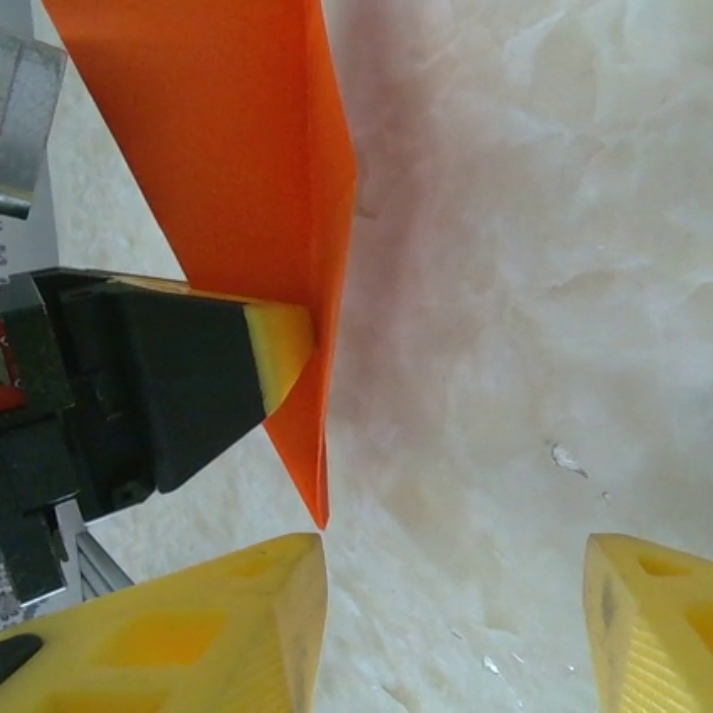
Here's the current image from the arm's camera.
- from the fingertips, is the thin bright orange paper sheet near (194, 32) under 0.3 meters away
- Yes.
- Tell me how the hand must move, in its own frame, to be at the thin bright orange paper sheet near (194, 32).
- Left: 0.076 meters, then up: 0.064 meters, then forward: 0.142 meters.
